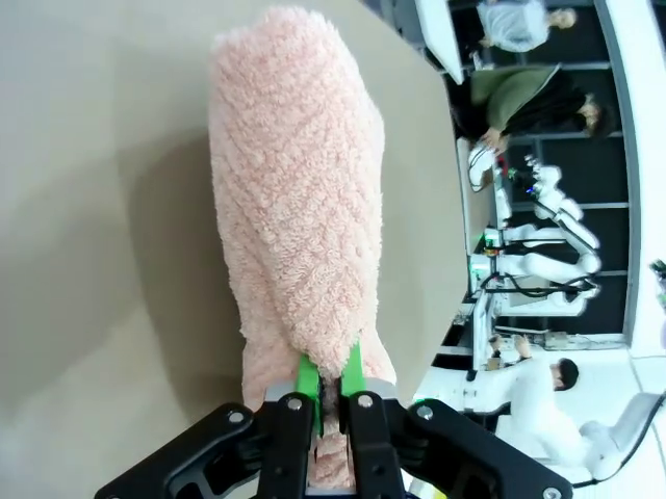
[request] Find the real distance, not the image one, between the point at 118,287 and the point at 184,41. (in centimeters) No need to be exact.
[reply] 15
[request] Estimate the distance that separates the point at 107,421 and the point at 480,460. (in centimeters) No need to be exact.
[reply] 16
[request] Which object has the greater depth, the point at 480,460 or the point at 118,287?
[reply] point at 118,287
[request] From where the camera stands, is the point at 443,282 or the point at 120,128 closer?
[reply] point at 120,128
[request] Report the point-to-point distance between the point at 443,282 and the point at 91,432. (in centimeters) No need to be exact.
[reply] 70
